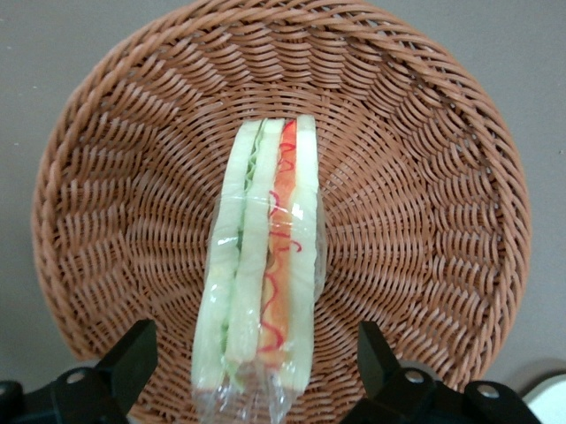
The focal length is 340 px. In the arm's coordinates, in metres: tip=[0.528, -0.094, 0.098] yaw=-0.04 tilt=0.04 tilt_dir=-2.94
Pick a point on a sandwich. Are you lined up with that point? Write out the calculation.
Sandwich: at (261, 275)
Spot straight below the gripper: (259, 326)
Offset right in the image ≈ 0.002 m
Offset up in the image ≈ 0.028 m
Image right, in the arm's axes = (cos(yaw), sin(yaw)) = (cos(-0.04), sin(-0.04)) = (0.999, -0.040)
Image up, in the arm's axes = (-sin(yaw), cos(yaw)) = (0.040, 0.999)
Move = offset right × image right + offset up × image up = 0.002 × (0.999, -0.040) + 0.028 × (0.040, 0.999) = (0.003, 0.028) m
Target = tip + move = (0.528, -0.094) + (0.003, 0.028) = (0.531, -0.066) m
Length of the move = √(0.003² + 0.028²) = 0.028 m
Lined up (within 0.02 m)? 0.028 ≥ 0.02, so no
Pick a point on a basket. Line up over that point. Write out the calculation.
Basket: at (424, 176)
Spot straight below the gripper: (259, 326)
Offset right in the image ≈ 0.102 m
Offset up in the image ≈ 0.066 m
Image right, in the arm's axes = (cos(yaw), sin(yaw)) = (cos(-0.04), sin(-0.04)) = (0.999, -0.040)
Image up, in the arm's axes = (-sin(yaw), cos(yaw)) = (0.040, 0.999)
Move = offset right × image right + offset up × image up = 0.102 × (0.999, -0.040) + 0.066 × (0.040, 0.999) = (0.105, 0.062) m
Target = tip + move = (0.528, -0.094) + (0.105, 0.062) = (0.633, -0.032) m
Length of the move = √(0.105² + 0.062²) = 0.122 m
Lined up to begin with (within 0.02 m)? 0.122 ≥ 0.02, so no
